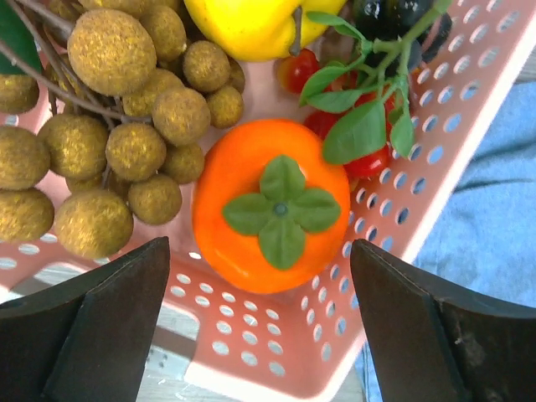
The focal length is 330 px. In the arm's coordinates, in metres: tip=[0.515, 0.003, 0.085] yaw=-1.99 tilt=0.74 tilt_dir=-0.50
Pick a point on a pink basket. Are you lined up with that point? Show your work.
Pink basket: at (276, 343)
Going straight down, the gripper lands at: (258, 243)
Error right in the picture ≈ 0.011 m
Error up in the picture ≈ -0.059 m
Picture right, in the arm's axes = (cos(yaw), sin(yaw)) = (cos(-1.99), sin(-1.99)) = (-0.407, -0.913)
Picture up, in the arm's axes = (-sin(yaw), cos(yaw)) = (0.913, -0.407)
Move = error right · picture right + error up · picture up = 0.011 · (-0.407, -0.913) + (-0.059) · (0.913, -0.407) = (-0.058, 0.014) m
Goal = tip + move = (0.515, 0.003) + (-0.058, 0.014) = (0.457, 0.017) m
Distance to move = √((-0.058)² + 0.014²) = 0.060 m
Lined up (within 0.02 m)? 0.060 ≥ 0.02, so no
